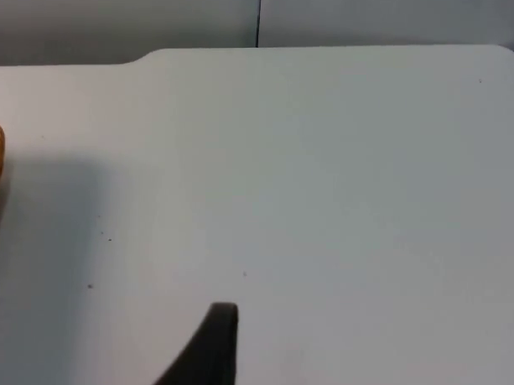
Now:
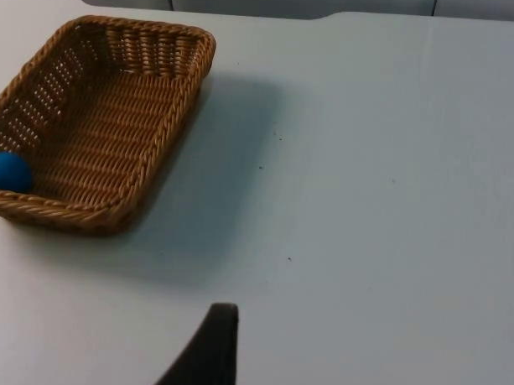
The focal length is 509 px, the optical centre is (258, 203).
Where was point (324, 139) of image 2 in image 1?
[160, 230]
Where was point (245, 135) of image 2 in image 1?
[63, 241]
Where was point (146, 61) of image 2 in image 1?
out of view
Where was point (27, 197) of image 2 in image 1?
out of view
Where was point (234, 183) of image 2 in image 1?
[57, 314]
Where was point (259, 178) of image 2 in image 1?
[88, 301]
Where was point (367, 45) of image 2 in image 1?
[193, 93]
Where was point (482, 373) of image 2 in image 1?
out of view
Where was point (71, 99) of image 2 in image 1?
out of view
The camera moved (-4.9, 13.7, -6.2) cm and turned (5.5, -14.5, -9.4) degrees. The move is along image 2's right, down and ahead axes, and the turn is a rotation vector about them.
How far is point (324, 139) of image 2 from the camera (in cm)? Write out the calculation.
Same point in image 1: (160, 230)
Lens distortion: small
With the camera's turn undone = (160, 230) rotated by (-5.5, 14.5, 9.4) degrees = (282, 273)
Disparity in y = 273 - 139 = 134 px
Pixels from centre = 273 - 203 = 70 px
Depth = (focal length × move down - pixels from centre × move ahead) / disparity = (509 × 13.7 - 70 × (-6.2)) / 134 = (6973.3 - (-434)) / 134 = 7407.3 / 134 = 55.3 cm
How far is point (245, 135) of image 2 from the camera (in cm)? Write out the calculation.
Same point in image 1: (63, 241)
Lens distortion: small
With the camera's turn undone = (63, 241) rotated by (-5.5, 14.5, 9.4) degrees = (192, 266)
Disparity in y = 266 - 135 = 131 px
Pixels from centre = 266 - 203 = 63 px
Depth = (focal length × move down - pixels from centre × move ahead) / disparity = (509 × 13.7 - 63 × (-6.2)) / 131 = (6973.3 - (-390.6)) / 131 = 7363.9 / 131 = 56.2 cm
